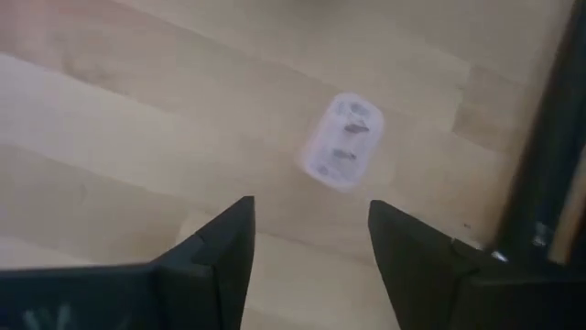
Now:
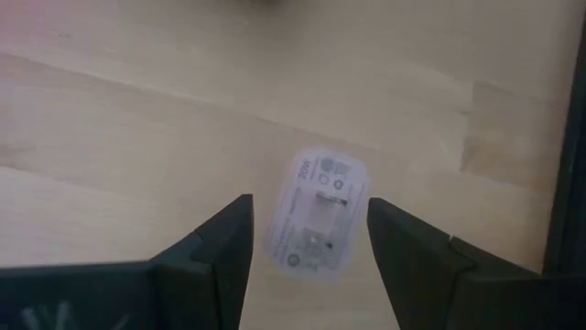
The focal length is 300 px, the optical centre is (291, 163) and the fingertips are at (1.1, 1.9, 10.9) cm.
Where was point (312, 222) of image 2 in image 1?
[338, 145]
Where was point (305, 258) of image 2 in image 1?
[331, 170]
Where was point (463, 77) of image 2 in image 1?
[462, 57]
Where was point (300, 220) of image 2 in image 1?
[330, 143]
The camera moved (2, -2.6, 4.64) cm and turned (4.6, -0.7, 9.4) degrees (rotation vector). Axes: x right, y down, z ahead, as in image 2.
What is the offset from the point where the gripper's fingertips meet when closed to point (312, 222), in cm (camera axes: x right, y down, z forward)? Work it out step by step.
Same point in image 1: (338, 145)
Lens distortion: small
Corrected for the turn = (338, 145) rotated by (-4.6, 0.7, -9.4) degrees = (340, 161)
Shift in y = 161 - 222 = -61 px
Pixels from centre = 161 - 163 = -2 px
Depth = (focal length * move down - pixels from centre * move ahead) / shift = (300 * (-2.6) - (-2) * 4.64) / (-61) = (-780 - (-9.28)) / (-61) = -770.72 / (-61) = 12.6 cm
Right of the camera = (x - centre x) * depth / focal length = (312 - 291) * 12.6 / 300 = 0.9 cm
Down from the camera = (y - centre y) * depth / focal length = (222 - 163) * 12.6 / 300 = 2.5 cm
From the fingertips = (right, down, depth) - fingertips = (0.9, 2.5, 12.6) - (1.1, 1.9, 10.9) = (-0.2, 0.6, 1.7) cm
Would the fingertips close on that exact spot? maybe
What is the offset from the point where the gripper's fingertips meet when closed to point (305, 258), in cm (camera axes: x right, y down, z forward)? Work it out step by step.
Same point in image 1: (331, 170)
Lens distortion: small
Corrected for the turn = (331, 170) rotated by (-4.6, 0.7, -9.4) degrees = (337, 187)
Shift in y = 187 - 258 = -71 px
Pixels from centre = 187 - 163 = 24 px
Depth = (focal length * move down - pixels from centre * move ahead) / shift = (300 * (-2.6) - 24 * 4.64) / (-71) = (-780 - 111.36) / (-71) = -891.36 / (-71) = 12.6 cm
Right of the camera = (x - centre x) * depth / focal length = (305 - 291) * 12.6 / 300 = 0.6 cm
Down from the camera = (y - centre y) * depth / focal length = (258 - 163) * 12.6 / 300 = 4.0 cm
From the fingertips = (right, down, depth) - fingertips = (0.6, 4.0, 12.6) - (1.1, 1.9, 10.9) = (-0.5, 2.1, 1.7) cm
Would the fingertips close on that exact spot? no
